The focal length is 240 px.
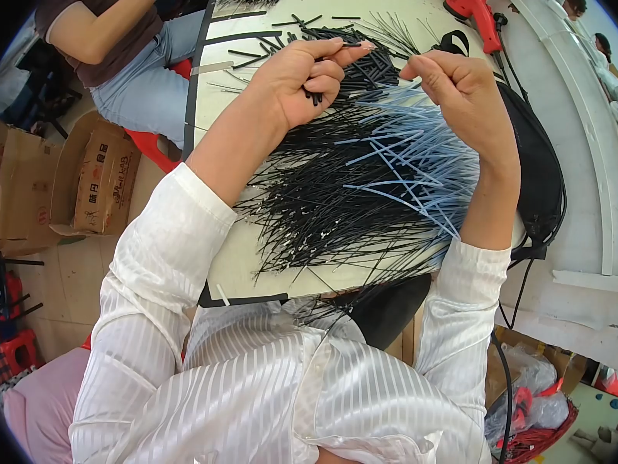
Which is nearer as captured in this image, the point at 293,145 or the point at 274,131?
the point at 274,131

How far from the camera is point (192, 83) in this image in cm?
23.6

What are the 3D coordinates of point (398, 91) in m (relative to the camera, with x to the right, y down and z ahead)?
(0.117, -0.189, 0.259)

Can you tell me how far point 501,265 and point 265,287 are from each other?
25.8 centimetres

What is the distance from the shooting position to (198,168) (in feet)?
0.56

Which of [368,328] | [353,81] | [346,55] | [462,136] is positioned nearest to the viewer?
[462,136]

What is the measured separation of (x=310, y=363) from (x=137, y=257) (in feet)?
0.62

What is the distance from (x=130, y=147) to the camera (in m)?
0.84

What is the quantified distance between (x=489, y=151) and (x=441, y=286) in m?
0.19

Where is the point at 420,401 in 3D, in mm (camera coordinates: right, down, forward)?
(102, 158, 160)

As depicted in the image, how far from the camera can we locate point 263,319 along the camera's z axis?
0.33 meters

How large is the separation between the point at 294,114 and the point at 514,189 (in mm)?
205

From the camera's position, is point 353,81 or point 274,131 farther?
point 353,81

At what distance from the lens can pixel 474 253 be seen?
203 mm

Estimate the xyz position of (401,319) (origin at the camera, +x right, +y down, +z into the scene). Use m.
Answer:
(0.211, 0.200, 0.488)

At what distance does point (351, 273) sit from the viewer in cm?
25.1

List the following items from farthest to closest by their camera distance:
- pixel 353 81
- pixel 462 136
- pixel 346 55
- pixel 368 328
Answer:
pixel 368 328 > pixel 353 81 > pixel 346 55 > pixel 462 136

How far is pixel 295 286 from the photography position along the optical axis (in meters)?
0.24

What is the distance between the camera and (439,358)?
0.21 m

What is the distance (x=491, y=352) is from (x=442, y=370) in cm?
91.4

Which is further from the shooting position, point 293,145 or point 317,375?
point 293,145

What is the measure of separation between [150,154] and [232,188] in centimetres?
68.1

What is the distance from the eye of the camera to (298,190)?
0.23 meters
